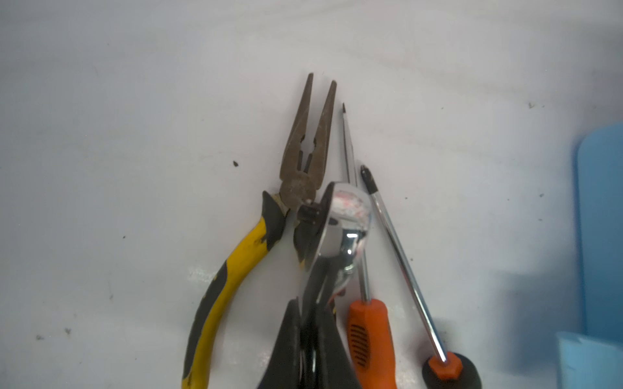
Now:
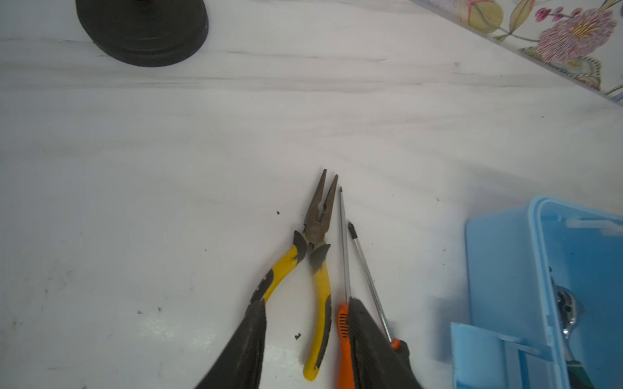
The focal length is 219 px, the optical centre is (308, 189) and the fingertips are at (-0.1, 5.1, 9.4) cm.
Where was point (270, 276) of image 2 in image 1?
[223, 275]
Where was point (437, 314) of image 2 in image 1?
[522, 303]
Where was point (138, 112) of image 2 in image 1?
out of view
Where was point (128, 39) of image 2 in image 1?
out of view
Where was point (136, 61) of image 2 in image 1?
out of view
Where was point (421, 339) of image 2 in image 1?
[492, 348]
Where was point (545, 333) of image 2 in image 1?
out of view
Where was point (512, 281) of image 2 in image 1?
out of view
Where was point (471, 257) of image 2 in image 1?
[585, 202]
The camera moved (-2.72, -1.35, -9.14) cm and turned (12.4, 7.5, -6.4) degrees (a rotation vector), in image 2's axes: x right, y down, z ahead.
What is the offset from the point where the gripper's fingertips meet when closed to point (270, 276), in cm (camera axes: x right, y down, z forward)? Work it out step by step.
Match in image 1: (223, 275)
Lens distortion: small
Without the rotation = (223, 275) rotated by (-12.4, -7.5, 6.4) degrees = (161, 330)
Shift in x = 161 − 270 = -109 px
Pixels from centre = 161 − 308 = -147 px
Depth = (focal length × move right − pixels from centre × move ahead) ÷ shift = (219 × (-2.72) − (-147) × (-9.14)) ÷ (-109) = (-595.68 − 1343.58) ÷ (-109) = -1939.26 ÷ (-109) = 17.8 cm
Right of the camera ≈ -3.1 cm
Down from the camera ≈ 6.7 cm
From the fingertips = (right, down, depth) − fingertips = (-3.1, 6.7, 17.8) − (-0.1, 5.1, 9.4) = (-3.0, 1.6, 8.4) cm
Would the fingertips close on that exact spot? no
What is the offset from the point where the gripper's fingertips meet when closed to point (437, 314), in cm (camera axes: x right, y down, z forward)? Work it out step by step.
Match in image 1: (522, 303)
Lens distortion: small
Without the rotation = (522, 303) rotated by (-12.4, -7.5, 6.4) degrees = (483, 378)
Shift in y = 378 − 314 = 64 px
Pixels from centre = 378 − 189 = 189 px
Depth = (focal length × move down − pixels from centre × move ahead) ÷ shift = (219 × (-1.35) − 189 × (-9.14)) ÷ 64 = (-295.65 − (-1727.46)) ÷ 64 = 1431.81 ÷ 64 = 22.4 cm
Right of the camera ≈ 13.3 cm
Down from the camera ≈ 12.1 cm
From the fingertips = (right, down, depth) − fingertips = (13.3, 12.1, 22.4) − (-0.1, 5.1, 9.4) = (13.4, 7.0, 13.0) cm
Would the fingertips close on that exact spot? no
